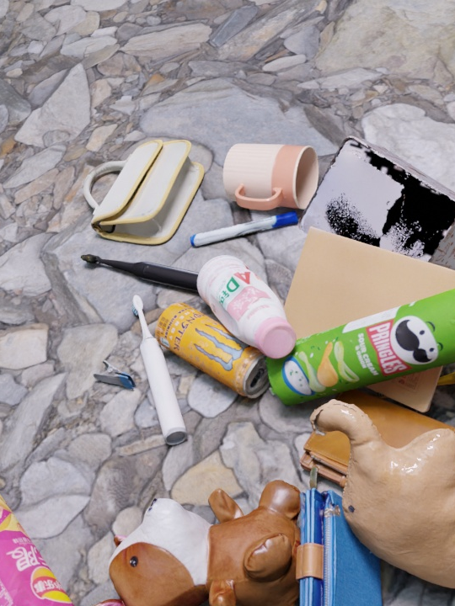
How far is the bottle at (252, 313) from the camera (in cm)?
86.9
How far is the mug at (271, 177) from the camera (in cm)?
102.0
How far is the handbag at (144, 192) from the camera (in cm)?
110.4
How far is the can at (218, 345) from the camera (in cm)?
89.1
